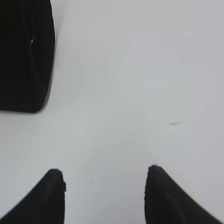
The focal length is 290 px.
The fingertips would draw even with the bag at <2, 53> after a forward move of 21 cm.
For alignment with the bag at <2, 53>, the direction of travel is left.
